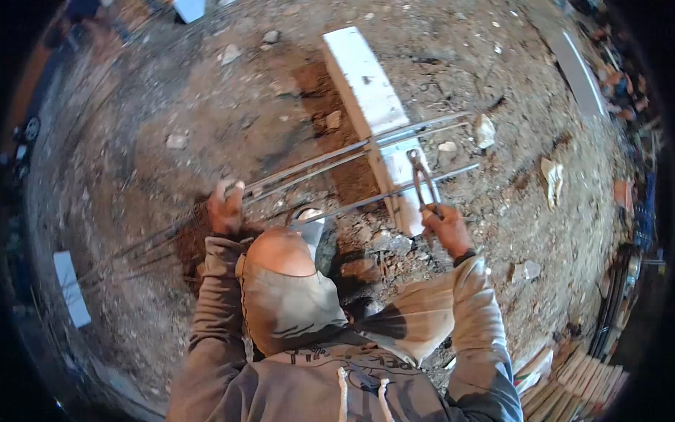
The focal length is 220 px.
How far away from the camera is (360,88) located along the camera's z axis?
1.581 ft

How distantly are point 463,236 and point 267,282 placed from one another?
1.144 ft

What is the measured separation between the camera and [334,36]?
0.475 metres

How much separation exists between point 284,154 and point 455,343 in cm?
70.8

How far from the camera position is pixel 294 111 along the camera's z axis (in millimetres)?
698

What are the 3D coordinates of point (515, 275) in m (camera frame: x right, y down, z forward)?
(0.782, 0.289, 0.705)

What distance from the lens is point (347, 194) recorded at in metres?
0.710

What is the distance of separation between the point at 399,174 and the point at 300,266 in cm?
32.5

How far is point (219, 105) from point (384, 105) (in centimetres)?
63.4

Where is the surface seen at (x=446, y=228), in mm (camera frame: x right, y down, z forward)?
(211, 34, 393)

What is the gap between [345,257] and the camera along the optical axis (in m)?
0.709

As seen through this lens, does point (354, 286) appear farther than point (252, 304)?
Yes

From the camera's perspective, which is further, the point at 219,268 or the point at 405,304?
the point at 405,304

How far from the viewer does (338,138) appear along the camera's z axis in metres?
0.684

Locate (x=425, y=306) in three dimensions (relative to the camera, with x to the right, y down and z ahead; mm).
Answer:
(219, 238, 481)

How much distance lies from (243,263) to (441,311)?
452 millimetres

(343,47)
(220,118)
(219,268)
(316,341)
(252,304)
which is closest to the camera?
(252,304)

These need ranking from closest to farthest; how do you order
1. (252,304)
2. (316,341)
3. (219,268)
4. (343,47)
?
(252,304), (219,268), (316,341), (343,47)

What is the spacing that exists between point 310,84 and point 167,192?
28.12 inches

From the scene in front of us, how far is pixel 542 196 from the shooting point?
0.685 metres

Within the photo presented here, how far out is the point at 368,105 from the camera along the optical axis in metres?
0.484

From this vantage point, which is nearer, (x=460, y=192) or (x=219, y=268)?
(x=219, y=268)

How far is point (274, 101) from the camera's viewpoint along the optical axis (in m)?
0.695
